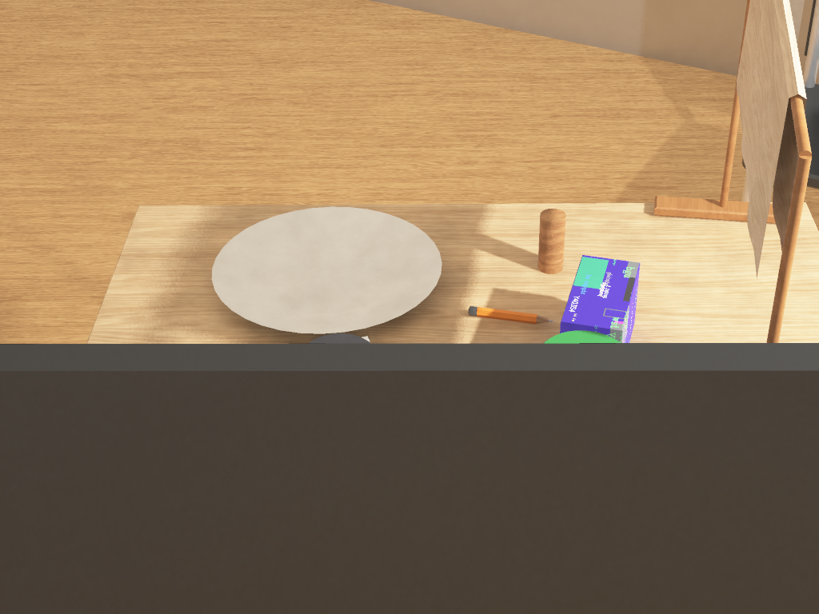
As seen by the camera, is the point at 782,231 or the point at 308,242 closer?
the point at 782,231

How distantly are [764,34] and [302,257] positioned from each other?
57.9cm

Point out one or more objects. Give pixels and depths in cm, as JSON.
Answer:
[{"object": "plate", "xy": [326, 270], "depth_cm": 147.1}, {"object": "pencil", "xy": [506, 315], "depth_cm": 138.9}]

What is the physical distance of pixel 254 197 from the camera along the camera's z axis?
11.374ft

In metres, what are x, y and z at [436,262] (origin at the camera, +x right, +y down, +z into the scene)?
(0.030, -0.050, 1.457)

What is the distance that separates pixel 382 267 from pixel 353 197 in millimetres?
2001

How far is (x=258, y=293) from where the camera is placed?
143.1 cm

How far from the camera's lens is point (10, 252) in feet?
10.728

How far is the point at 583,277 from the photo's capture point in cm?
131.8

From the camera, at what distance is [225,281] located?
4.717 feet

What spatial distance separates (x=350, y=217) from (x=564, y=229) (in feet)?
0.865

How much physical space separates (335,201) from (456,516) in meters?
2.857

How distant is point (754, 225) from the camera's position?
3.623 ft

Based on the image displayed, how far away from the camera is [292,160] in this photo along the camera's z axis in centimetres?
363.2

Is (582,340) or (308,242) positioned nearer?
(582,340)

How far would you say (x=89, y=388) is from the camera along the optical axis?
0.581 metres

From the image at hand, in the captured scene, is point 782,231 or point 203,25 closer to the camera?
point 782,231

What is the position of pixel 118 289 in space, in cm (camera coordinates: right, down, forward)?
(-32.6, -2.0, 145.9)
